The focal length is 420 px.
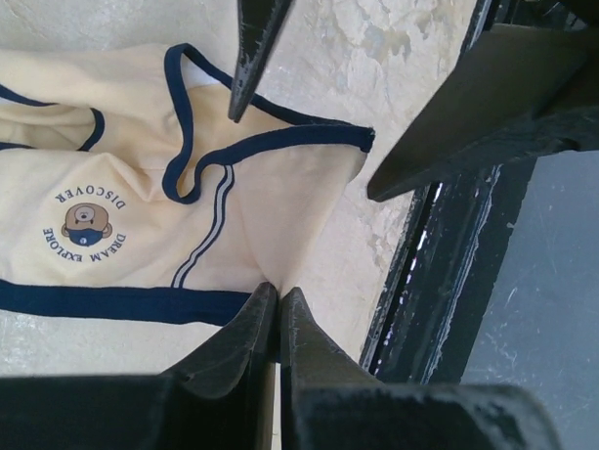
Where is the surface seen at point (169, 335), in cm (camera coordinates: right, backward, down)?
(-8.9, -29.1, 7.6)

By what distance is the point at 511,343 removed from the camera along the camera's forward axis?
45.4 cm

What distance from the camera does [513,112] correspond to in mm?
107

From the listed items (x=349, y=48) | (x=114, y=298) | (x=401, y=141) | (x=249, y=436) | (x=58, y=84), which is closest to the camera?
(x=249, y=436)

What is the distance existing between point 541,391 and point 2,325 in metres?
0.541

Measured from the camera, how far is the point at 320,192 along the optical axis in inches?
5.93

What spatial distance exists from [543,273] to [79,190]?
18.10 inches

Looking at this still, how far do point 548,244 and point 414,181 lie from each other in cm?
39.1

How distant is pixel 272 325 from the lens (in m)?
0.109

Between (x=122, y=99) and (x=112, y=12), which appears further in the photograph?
(x=112, y=12)

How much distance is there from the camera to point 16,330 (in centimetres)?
24.9

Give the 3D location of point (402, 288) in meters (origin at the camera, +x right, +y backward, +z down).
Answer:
(0.093, -0.380, 0.057)

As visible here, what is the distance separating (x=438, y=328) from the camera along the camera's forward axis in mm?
405

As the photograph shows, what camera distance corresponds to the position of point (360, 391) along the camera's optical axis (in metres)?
0.033

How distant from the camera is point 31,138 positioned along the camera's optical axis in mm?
231

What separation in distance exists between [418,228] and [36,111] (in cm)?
29.9

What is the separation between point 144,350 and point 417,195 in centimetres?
25.5

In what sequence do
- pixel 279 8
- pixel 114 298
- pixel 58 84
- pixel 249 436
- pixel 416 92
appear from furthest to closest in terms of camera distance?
1. pixel 416 92
2. pixel 114 298
3. pixel 58 84
4. pixel 279 8
5. pixel 249 436

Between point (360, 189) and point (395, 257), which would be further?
point (395, 257)

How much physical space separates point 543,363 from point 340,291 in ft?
0.999

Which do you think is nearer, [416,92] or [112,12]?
[112,12]

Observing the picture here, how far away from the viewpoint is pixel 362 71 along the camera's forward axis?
0.329m

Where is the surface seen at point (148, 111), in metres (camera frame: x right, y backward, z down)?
(-0.080, -0.221, -0.060)
